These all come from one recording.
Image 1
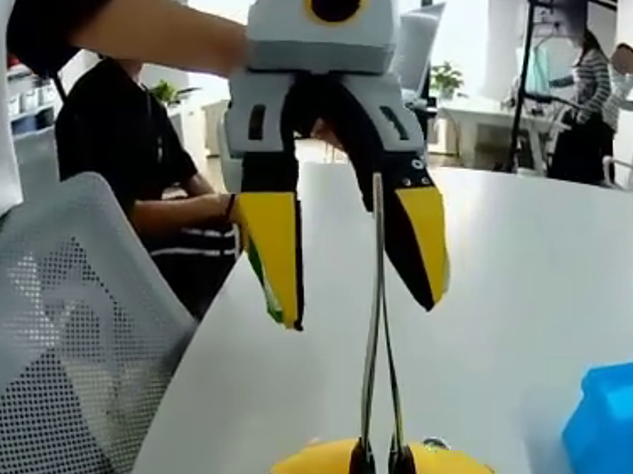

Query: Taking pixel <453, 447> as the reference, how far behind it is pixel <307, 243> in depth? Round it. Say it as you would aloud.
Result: Nine inches
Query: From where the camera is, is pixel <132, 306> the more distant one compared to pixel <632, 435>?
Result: Yes
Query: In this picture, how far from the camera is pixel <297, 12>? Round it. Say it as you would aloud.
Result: Six inches
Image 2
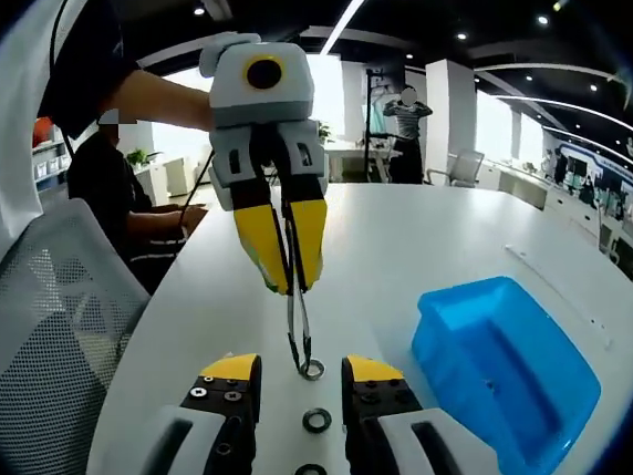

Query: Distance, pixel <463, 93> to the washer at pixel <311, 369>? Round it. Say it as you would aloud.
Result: One hundred eighty-five inches
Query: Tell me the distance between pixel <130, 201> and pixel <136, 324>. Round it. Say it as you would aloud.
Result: Twenty-six inches
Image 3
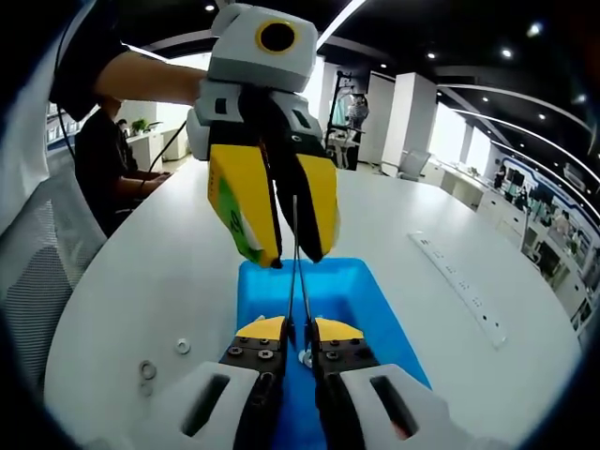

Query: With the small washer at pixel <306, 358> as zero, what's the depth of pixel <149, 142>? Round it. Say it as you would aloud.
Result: Eighty-two inches
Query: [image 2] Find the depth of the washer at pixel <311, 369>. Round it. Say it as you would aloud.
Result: Six inches
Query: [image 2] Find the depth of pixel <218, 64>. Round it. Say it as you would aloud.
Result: Five inches
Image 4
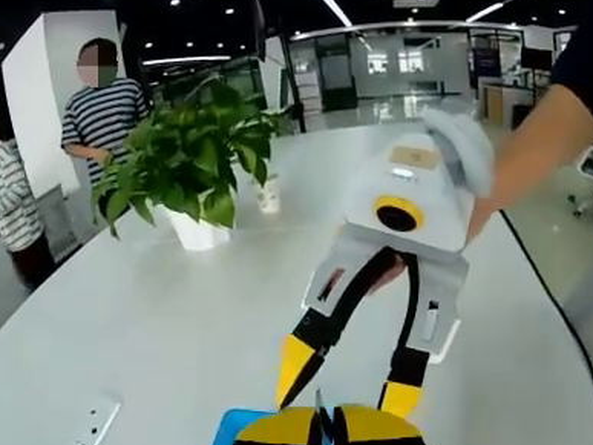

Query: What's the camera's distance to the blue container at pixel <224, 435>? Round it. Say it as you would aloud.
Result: Nine inches
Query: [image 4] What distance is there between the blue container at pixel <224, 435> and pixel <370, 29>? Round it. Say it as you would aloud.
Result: Two hundred fifty-one inches
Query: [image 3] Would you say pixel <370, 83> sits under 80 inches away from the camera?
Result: No
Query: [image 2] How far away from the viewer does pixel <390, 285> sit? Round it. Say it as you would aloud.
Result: Ten inches
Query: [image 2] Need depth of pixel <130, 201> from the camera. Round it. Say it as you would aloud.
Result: Twenty-five inches
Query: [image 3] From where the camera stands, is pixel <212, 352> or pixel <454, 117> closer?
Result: Pixel <212, 352>
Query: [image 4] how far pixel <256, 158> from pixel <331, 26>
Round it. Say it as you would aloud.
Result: Two hundred thirty-three inches
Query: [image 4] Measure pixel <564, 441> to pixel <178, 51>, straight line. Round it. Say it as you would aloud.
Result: Two hundred thirty-one inches
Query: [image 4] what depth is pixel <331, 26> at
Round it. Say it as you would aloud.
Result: Two hundred eight inches
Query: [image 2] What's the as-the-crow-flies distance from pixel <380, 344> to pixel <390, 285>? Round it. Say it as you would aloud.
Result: Four inches
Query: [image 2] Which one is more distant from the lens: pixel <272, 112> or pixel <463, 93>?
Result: Pixel <463, 93>
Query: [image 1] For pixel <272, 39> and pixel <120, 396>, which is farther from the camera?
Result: Pixel <120, 396>
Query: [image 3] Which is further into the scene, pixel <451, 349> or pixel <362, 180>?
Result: Pixel <362, 180>
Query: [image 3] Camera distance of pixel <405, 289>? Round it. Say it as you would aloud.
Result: Nine inches
